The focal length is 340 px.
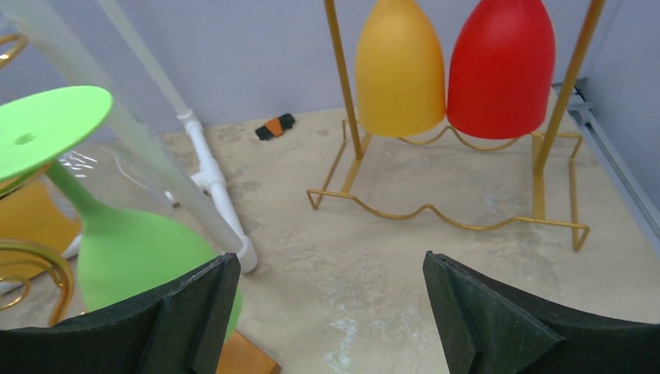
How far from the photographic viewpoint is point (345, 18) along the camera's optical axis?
0.528 m

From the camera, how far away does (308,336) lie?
15.26 inches

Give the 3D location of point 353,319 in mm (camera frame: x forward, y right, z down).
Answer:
(390, 20, 148)

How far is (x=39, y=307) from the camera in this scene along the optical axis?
0.493 metres

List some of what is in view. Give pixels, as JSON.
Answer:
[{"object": "red glass", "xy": [500, 65]}, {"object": "green glass", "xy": [141, 249]}, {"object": "yellow glass", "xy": [398, 65]}]

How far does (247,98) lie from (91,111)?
0.533 meters

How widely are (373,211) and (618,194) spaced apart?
30.8 centimetres

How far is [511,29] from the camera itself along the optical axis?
0.773 ft

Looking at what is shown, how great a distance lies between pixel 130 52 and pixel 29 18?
1.465ft

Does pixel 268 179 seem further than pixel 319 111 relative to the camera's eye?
No

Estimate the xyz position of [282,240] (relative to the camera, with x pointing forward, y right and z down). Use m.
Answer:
(0.481, -0.076, 0.069)

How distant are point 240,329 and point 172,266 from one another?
250 millimetres

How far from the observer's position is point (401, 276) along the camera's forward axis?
1.348 ft

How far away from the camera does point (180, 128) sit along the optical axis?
714mm

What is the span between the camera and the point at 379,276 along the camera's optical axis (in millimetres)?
418

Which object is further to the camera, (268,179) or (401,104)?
(268,179)

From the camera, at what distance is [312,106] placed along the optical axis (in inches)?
25.83

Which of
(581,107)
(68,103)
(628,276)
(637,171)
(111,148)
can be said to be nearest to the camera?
(68,103)
